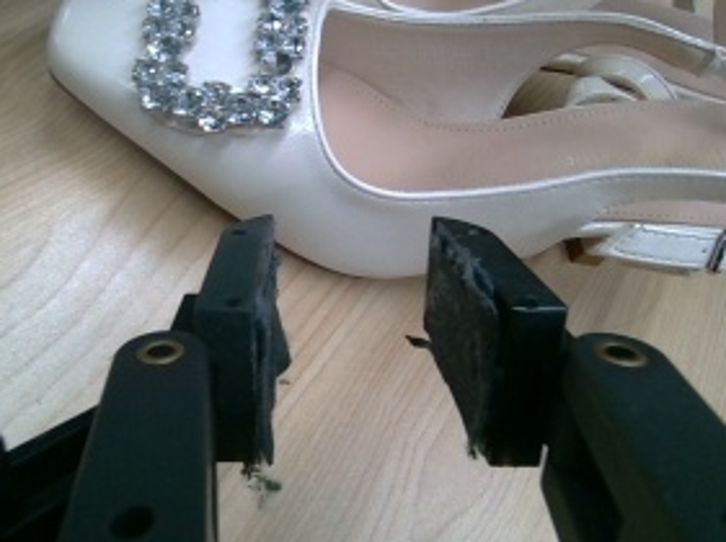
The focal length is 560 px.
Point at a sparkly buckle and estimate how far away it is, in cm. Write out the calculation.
Location: (210, 107)
Edge pixels: (146, 37), (303, 53)
Span in the image = sqrt((303 - 146)**2 + (53 - 37)**2) = 158 px
Actual span ~ 4.0 cm
Distance = focal length * actual span / span in the image = 560 * 4.0 / 158 = 14.2 cm
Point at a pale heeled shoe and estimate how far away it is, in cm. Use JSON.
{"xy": [394, 150], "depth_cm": 17.6}
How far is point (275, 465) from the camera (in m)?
0.148
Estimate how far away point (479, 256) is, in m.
0.089
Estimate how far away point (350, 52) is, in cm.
17.4
